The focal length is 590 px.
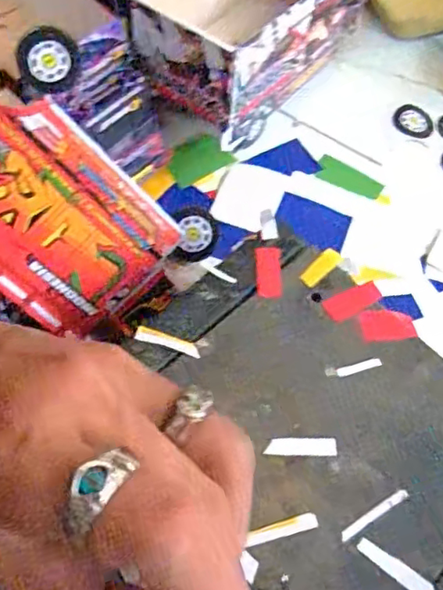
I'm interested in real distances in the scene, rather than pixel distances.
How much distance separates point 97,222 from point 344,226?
1.080 feet

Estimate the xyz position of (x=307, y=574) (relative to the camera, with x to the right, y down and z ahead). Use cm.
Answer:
(5.0, 16.1, 34.1)

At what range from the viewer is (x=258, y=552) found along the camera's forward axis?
345 mm

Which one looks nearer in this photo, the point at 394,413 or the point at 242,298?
the point at 394,413

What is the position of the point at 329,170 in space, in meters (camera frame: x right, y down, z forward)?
(0.135, -0.156, 0.728)

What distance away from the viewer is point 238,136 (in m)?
0.66

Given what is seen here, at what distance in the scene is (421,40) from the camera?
34.09 inches

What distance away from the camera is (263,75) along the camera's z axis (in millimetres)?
627

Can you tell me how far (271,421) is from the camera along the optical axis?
38.2 cm

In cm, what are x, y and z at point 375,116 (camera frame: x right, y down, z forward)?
(20.4, -23.6, 76.6)

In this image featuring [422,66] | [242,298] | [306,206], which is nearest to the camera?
[242,298]

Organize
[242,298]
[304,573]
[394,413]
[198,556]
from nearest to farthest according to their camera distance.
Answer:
[198,556]
[304,573]
[394,413]
[242,298]

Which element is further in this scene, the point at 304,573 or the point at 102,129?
the point at 102,129

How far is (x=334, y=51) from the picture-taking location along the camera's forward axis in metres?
0.76

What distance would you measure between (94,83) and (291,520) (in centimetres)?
45.0

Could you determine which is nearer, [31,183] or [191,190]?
[31,183]

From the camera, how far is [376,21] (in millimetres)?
877

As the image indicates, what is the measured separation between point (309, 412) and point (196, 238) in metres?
0.22

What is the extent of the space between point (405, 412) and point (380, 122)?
1.617 feet

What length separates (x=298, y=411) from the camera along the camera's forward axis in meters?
0.39

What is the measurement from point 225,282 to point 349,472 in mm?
154

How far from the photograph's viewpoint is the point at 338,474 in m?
0.37

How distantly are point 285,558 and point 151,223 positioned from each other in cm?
27.9
